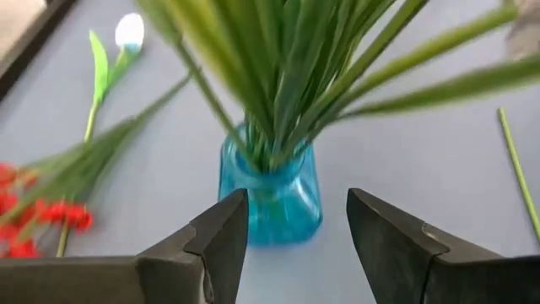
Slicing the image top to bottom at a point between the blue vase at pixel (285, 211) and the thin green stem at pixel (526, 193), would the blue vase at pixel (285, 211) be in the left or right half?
left
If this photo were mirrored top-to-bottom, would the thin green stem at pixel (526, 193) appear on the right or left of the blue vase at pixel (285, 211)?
right
